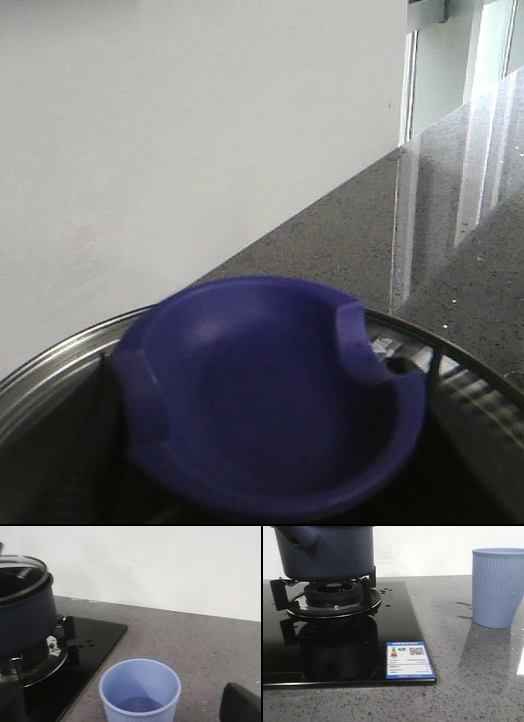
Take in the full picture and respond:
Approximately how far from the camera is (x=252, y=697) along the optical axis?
9.0 cm

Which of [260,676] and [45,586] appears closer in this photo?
[45,586]

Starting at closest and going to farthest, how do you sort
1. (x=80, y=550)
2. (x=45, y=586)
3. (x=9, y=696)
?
(x=9, y=696) < (x=45, y=586) < (x=80, y=550)

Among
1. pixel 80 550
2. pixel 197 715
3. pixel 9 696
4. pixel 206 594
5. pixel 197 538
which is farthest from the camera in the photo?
pixel 80 550

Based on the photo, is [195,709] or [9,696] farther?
[195,709]

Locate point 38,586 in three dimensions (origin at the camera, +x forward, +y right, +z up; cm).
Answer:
(39.3, -13.3, 5.4)

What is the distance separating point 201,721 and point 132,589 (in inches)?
14.30

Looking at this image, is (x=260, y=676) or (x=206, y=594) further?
(x=206, y=594)

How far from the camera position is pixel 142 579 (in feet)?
2.05

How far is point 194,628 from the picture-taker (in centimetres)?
56.6

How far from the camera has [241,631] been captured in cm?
55.2

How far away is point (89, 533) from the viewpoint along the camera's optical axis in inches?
24.07

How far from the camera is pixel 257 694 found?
0.41 meters

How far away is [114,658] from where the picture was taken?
19.33 inches

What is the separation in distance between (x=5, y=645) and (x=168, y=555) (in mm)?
364

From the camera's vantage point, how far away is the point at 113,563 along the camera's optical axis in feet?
2.06

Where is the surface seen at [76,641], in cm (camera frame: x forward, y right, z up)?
(53.2, -10.6, -3.3)

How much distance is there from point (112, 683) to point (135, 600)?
38.0 centimetres

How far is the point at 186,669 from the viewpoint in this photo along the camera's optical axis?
46.0 cm

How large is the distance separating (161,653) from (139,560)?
222 millimetres

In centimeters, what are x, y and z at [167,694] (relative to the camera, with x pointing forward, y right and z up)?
(29.8, 4.0, -7.8)

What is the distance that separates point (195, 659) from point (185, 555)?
21.9 cm

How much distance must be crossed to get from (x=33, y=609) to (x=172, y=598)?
1.095ft
